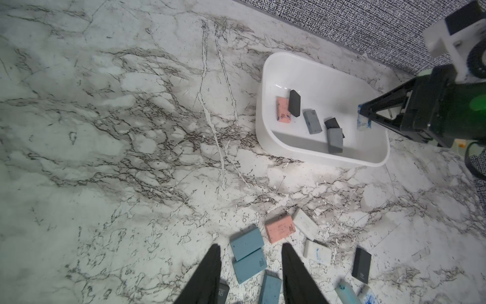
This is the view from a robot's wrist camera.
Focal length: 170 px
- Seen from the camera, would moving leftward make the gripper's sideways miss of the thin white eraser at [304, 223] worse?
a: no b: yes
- b
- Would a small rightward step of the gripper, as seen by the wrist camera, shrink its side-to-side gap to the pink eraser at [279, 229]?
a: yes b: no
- a
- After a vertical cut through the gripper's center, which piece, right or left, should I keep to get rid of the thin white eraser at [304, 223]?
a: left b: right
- a
